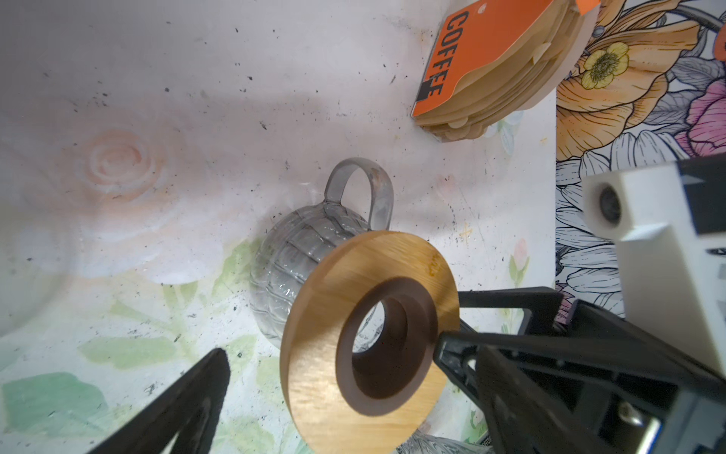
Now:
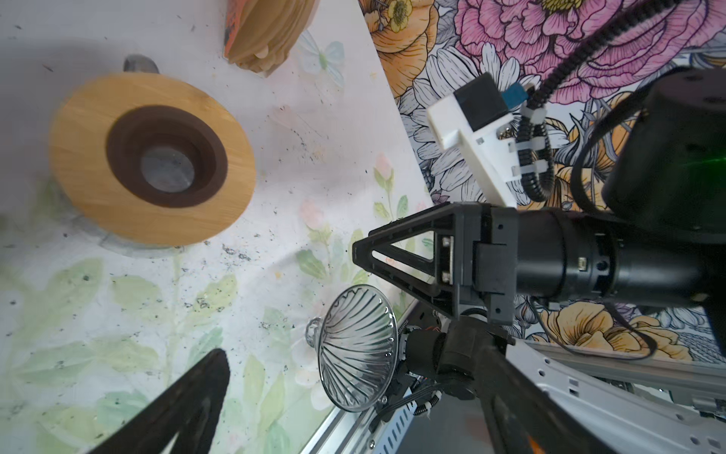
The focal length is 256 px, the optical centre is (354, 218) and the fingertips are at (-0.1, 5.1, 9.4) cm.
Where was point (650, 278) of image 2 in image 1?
out of view
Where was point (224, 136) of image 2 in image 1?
[444, 305]
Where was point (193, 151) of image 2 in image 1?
[395, 306]
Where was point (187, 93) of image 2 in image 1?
[420, 253]
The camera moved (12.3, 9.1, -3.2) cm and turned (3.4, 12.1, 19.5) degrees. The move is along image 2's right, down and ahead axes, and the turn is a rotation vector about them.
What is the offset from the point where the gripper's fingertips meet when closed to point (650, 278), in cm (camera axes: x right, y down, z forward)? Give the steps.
Match in image 1: out of view, so can't triangulate
Depth ≈ 14.5 cm
Right of the camera ≈ 16.9 cm
Down from the camera ≈ 3.2 cm
From the fingertips = (right, down, depth) − fingertips = (16.9, 3.2, 14.5) − (-0.1, 5.1, 9.4) = (17.0, -1.9, 5.1) cm
Would closing now pinch that exact spot? no
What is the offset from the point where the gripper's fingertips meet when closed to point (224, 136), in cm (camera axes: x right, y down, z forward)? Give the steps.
Match in image 1: (444, 305)
Lens distortion: small
Without the rotation = (444, 305) rotated by (-3.4, -12.1, -19.5) degrees = (414, 291)
Parallax in x = 414 − 224 = 190 px
Pixels from centre = 414 − 354 = 60 px
Depth = (focal length × move right − pixels from centre × move ahead) ÷ parallax = (256 × 12.3 − 60 × (-3.2)) ÷ 190 = (3148.8 − (-192)) ÷ 190 = 3340.8 ÷ 190 = 17.6 cm
Right of the camera ≈ -8.9 cm
Down from the camera ≈ -5.3 cm
From the fingertips = (right, down, depth) − fingertips = (-8.9, -5.3, 17.6) − (-0.1, 5.1, 9.4) = (-8.8, -10.4, 8.2) cm
Would closing now pinch that exact spot? no
